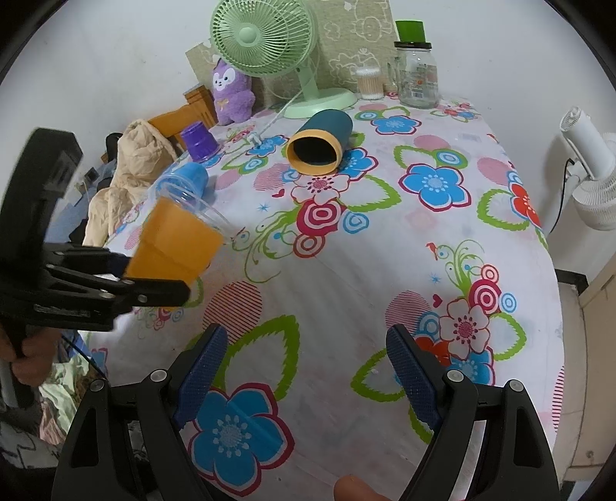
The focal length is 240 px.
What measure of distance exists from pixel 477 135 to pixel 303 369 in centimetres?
40.3

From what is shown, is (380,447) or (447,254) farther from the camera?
(447,254)

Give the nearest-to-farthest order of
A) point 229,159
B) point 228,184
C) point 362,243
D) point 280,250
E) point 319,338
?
1. point 319,338
2. point 362,243
3. point 280,250
4. point 228,184
5. point 229,159

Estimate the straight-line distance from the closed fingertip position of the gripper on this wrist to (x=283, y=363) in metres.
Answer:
0.046

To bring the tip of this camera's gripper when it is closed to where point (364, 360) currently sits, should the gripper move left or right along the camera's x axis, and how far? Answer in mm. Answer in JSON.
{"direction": "right", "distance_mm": 37}

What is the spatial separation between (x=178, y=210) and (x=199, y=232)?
23mm

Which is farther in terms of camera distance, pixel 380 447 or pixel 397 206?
pixel 397 206

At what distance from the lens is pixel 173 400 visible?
61 millimetres

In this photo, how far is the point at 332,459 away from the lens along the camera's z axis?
0.108 metres

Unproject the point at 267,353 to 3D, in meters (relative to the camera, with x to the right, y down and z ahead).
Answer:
(-0.028, 0.066, 0.163)

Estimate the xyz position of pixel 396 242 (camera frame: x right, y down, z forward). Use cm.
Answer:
(7.6, -1.7, 18.9)

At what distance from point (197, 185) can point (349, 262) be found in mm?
238

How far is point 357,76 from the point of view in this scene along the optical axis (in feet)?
1.288

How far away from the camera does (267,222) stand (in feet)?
0.815

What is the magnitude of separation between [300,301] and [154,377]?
0.128 meters

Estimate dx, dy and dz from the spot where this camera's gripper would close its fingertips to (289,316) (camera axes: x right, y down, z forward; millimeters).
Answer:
(-14, 4, 48)

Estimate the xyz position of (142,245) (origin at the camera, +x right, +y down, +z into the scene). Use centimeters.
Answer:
(-12.4, -1.3, 14.9)

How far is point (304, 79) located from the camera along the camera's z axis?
40.1 centimetres

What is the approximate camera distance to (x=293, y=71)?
1.562ft

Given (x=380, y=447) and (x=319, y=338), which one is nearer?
(x=380, y=447)

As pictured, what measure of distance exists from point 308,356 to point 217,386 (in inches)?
2.98

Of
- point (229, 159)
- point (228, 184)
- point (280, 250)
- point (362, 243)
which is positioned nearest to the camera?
point (362, 243)

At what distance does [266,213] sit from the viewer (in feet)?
0.846

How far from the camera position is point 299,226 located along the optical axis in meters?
0.232

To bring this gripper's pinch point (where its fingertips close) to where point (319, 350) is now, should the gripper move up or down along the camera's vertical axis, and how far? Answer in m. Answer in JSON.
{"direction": "down", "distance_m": 0.023}

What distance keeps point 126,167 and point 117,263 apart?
0.780 meters

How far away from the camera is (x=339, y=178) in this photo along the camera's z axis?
262 mm
